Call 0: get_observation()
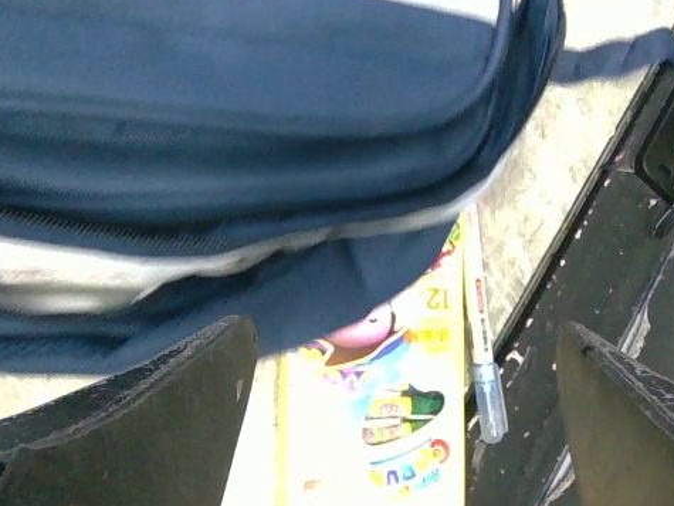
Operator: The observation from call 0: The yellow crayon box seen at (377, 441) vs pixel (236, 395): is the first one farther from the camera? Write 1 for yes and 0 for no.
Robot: 1
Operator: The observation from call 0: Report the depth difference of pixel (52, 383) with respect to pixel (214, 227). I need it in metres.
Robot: 0.045
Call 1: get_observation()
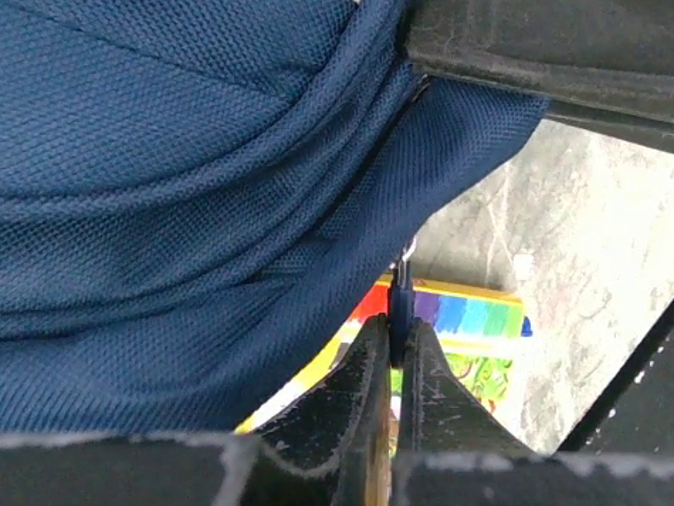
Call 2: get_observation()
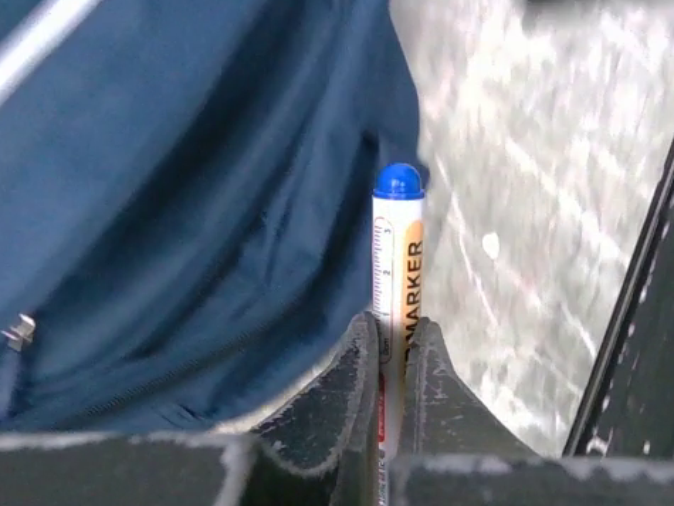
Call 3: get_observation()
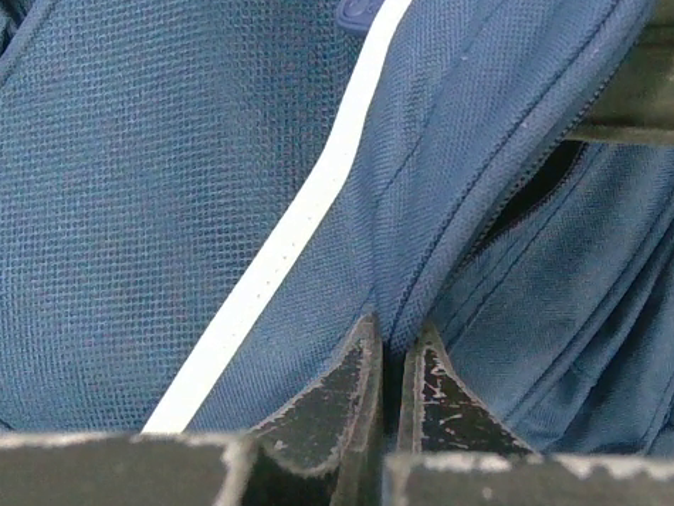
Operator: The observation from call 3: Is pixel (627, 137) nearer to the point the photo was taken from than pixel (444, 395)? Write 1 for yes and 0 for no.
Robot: 0
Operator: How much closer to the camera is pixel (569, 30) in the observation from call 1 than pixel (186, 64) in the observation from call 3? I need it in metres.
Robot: 0.062
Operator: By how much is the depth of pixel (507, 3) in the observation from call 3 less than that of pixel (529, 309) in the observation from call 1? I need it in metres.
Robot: 0.098
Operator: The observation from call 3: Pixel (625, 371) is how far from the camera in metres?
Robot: 0.204
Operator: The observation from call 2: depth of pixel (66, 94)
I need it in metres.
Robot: 0.232
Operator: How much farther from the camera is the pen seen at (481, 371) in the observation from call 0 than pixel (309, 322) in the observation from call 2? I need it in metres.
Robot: 0.057
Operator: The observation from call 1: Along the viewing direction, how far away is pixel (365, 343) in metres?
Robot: 0.122
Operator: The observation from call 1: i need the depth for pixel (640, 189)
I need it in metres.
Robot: 0.240
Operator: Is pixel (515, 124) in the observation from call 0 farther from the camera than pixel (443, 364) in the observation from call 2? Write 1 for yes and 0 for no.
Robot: 1
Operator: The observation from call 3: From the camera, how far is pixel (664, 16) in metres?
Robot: 0.125
